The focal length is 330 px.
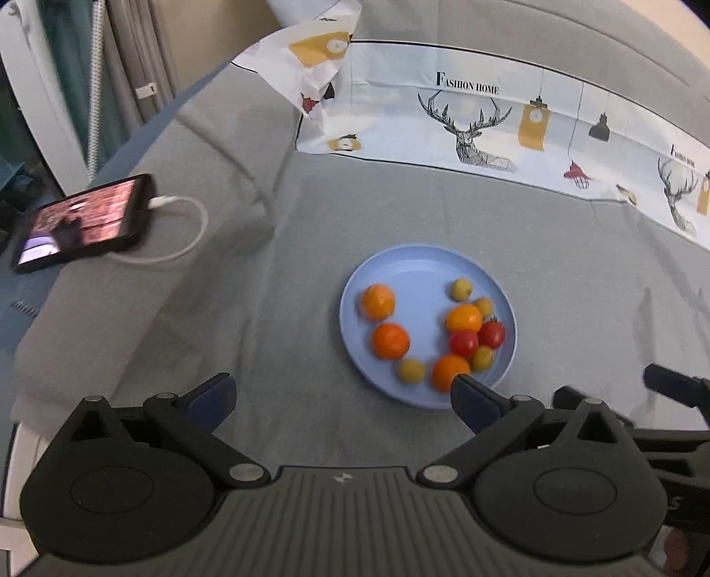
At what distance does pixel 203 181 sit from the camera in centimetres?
27.9

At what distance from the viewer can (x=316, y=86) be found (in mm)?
490

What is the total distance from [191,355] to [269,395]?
0.096 meters

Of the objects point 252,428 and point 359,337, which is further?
point 359,337

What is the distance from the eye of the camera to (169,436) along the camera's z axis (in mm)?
71

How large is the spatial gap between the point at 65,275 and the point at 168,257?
97 millimetres

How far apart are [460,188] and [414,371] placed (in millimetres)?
329

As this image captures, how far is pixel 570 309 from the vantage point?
37.0 centimetres

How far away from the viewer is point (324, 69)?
0.487m

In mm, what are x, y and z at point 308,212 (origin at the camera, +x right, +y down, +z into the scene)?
(-54, -119, 453)

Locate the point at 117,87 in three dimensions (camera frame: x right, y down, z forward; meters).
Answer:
(-0.542, -0.497, 0.519)

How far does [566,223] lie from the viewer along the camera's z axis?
0.456 meters

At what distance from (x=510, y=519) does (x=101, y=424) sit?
0.105 meters

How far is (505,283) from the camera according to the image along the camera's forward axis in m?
0.393

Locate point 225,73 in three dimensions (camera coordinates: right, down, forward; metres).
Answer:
(-0.159, -0.294, 0.338)

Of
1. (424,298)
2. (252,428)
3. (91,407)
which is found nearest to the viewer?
(91,407)

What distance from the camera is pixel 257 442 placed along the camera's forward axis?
285mm

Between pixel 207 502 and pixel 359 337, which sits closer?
pixel 207 502

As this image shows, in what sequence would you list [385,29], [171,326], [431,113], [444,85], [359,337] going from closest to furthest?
[171,326] < [359,337] < [385,29] < [444,85] < [431,113]

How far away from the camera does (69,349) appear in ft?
0.548

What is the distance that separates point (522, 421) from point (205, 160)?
328mm

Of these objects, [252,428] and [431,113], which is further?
[431,113]

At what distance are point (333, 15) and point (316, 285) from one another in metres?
0.466
